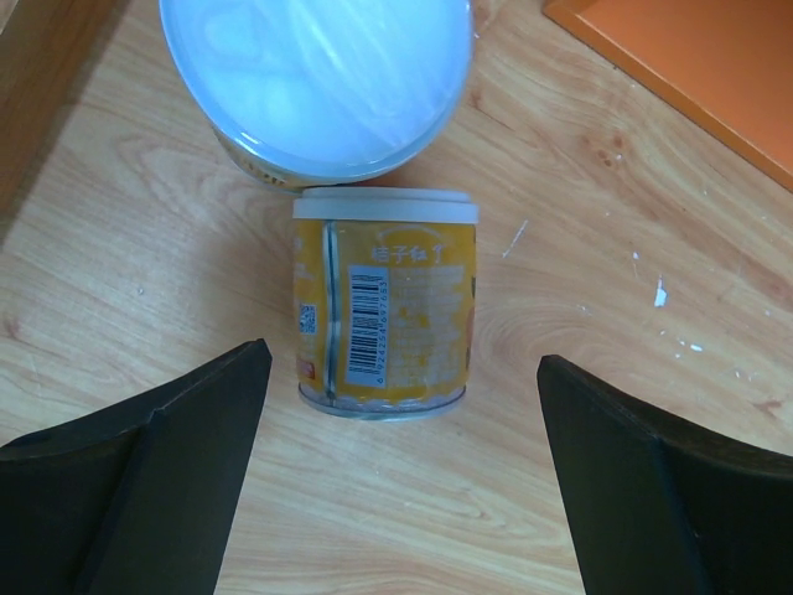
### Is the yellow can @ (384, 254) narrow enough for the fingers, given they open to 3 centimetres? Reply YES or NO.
NO.

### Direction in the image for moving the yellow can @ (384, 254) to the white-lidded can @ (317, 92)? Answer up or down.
Up.

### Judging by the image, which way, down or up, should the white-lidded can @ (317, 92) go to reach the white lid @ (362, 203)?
Down.

